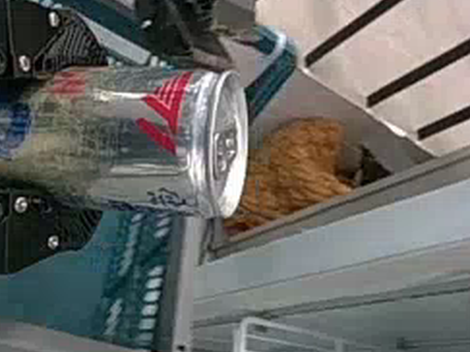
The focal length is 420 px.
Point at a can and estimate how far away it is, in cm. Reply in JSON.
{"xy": [124, 138], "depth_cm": 13.2}
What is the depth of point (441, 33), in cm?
217.8
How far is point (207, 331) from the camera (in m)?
0.650
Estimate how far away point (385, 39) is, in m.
1.699
